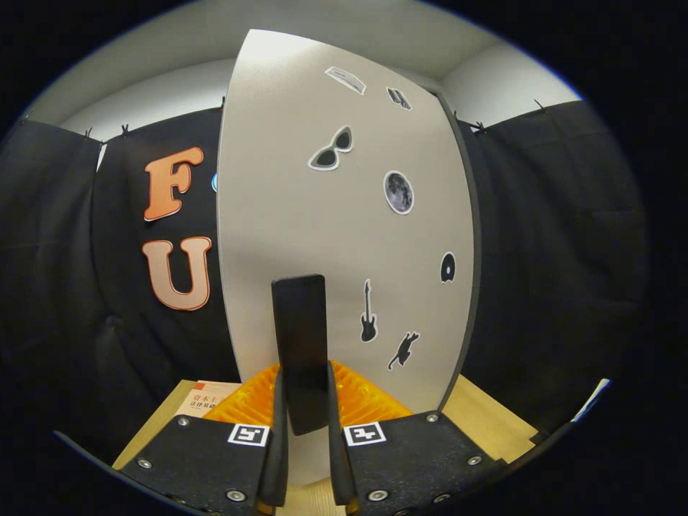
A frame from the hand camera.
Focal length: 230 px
Q: What's the range from the camera to point 112,246? Give it in cm. Roughly is fine. Answer in JSON.
A: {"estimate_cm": 59}
Q: From where this photo was taken, how far away is point 473,352? Give it in cm. Roughly is fine. Answer in JSON.
A: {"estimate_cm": 93}
Q: Can you tell how much farther the camera is from point 180,345 than from point 433,420? Give it in cm. Roughly is fine. Answer in JSON.
A: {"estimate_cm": 63}
